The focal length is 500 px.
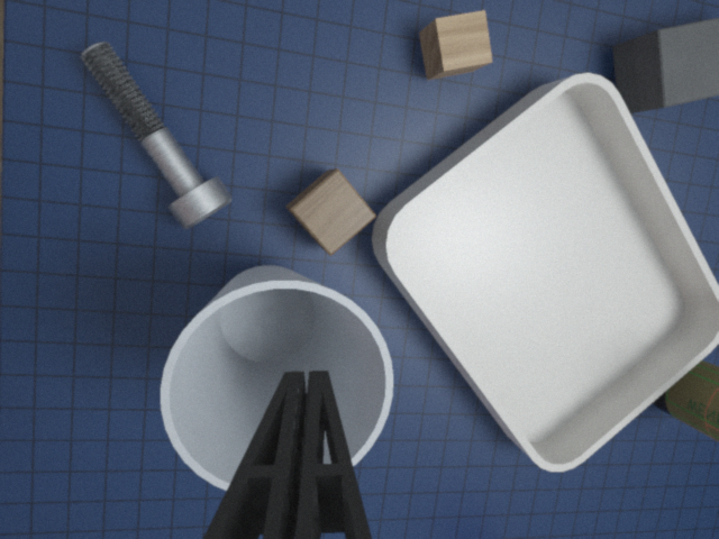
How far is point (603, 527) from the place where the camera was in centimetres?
38.5

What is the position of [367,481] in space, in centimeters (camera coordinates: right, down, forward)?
(0.6, 14.0, 33.3)

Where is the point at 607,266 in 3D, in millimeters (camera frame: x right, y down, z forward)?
(169, -2, 343)

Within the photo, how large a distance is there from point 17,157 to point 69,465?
0.173 meters

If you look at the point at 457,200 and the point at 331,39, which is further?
the point at 457,200

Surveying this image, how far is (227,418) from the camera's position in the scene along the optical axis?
229 millimetres

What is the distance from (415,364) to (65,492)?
219 millimetres

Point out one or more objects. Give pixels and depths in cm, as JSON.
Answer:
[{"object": "cube", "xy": [330, 211], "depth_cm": 26.4}, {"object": "bolt", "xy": [156, 139], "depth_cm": 24.9}, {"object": "block", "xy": [455, 45], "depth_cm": 27.1}, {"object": "cup", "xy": [255, 358], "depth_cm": 29.8}, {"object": "tray", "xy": [555, 270], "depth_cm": 33.4}]

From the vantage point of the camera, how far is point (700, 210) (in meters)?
0.356

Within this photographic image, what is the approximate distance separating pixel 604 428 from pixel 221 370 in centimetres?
25.1

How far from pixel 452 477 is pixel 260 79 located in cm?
28.4

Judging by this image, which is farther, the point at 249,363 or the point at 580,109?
the point at 580,109

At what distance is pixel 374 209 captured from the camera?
303 millimetres

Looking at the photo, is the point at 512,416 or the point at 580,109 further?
the point at 512,416

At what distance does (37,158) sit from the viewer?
259 millimetres

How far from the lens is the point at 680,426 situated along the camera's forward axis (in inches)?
15.16

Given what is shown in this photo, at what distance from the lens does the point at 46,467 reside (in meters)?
0.286

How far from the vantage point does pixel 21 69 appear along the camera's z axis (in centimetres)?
25.1
